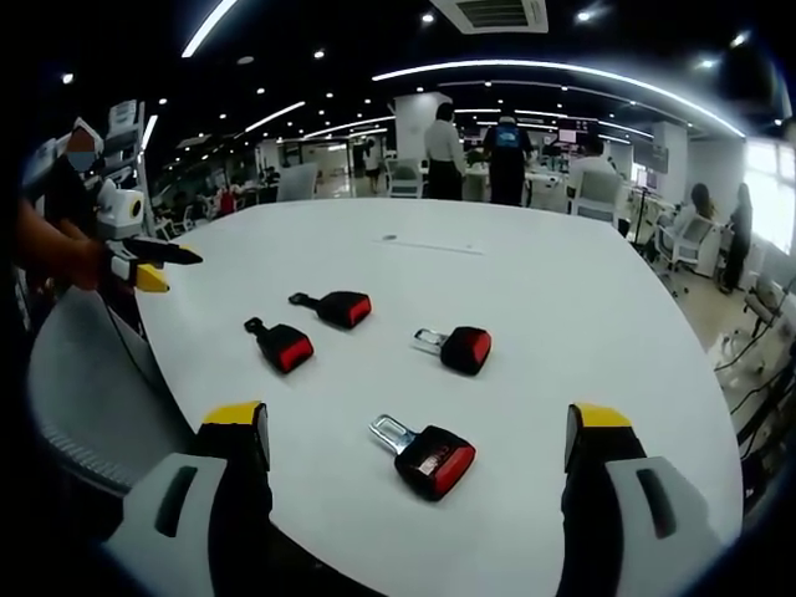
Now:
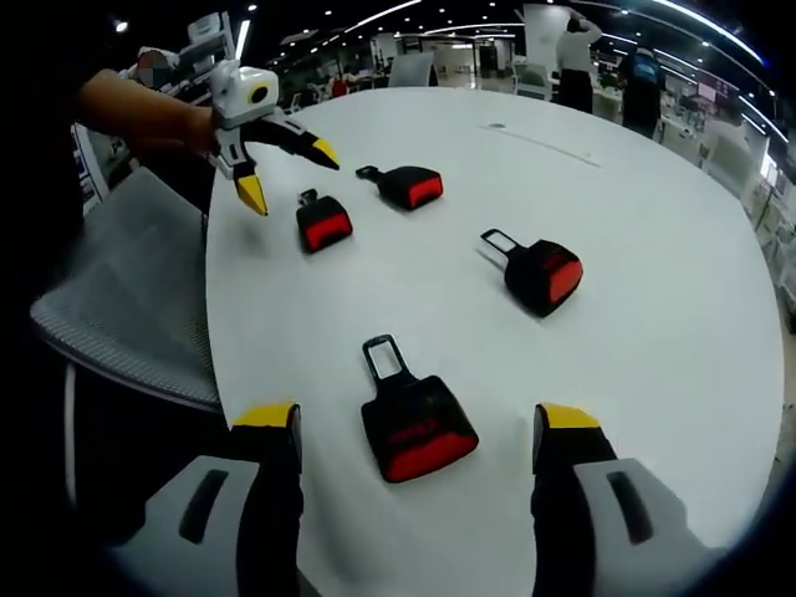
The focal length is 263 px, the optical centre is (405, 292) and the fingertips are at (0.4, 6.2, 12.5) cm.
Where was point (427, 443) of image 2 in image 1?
[448, 459]
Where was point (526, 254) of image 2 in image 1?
[450, 338]
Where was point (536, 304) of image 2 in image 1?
[468, 367]
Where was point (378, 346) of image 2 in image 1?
[380, 422]
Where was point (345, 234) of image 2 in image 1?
[309, 354]
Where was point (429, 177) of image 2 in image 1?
[361, 299]
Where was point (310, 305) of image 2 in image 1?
[306, 412]
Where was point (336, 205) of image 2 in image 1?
[295, 331]
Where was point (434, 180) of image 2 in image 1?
[365, 301]
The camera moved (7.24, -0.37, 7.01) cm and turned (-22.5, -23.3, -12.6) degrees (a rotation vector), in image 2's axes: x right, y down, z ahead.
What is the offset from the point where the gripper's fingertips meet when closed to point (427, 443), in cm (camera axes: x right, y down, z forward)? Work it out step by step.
Match in image 1: (448, 459)
Lens distortion: large, but it has little effect on this depth
Corrected for the turn = (448, 459) rotated by (22.5, 23.3, 12.6) degrees = (527, 365)
Parallax in x = 527 - 427 = 100 px
Pixels from centre = 527 - 405 = 122 px
Depth = (focal length · move right - pixels from centre · move ahead) / parallax = (263 · 7.24 - 122 · 7.01) / 100 = (1904.12 - 855.22) / 100 = 1048.9 / 100 = 10.5 cm
Right of the camera ≈ 1.0 cm
Down from the camera ≈ 6.9 cm
From the fingertips = (right, down, depth) - fingertips = (1.0, 6.9, 10.5) - (0.4, 6.2, 12.5) = (0.6, 0.7, -2.0) cm
Would the fingertips close on that exact spot? yes
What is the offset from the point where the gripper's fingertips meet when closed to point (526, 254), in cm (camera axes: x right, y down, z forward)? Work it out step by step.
Match in image 1: (450, 338)
Lens distortion: too large to triangulate
Depth ≈ 18.0 cm
Right of the camera ≈ 9.0 cm
Down from the camera ≈ -2.9 cm
From the fingertips = (right, down, depth) - fingertips = (9.0, -2.9, 18.0) - (0.4, 6.2, 12.5) = (8.6, -9.1, 5.5) cm
Would the fingertips close on that exact spot? no
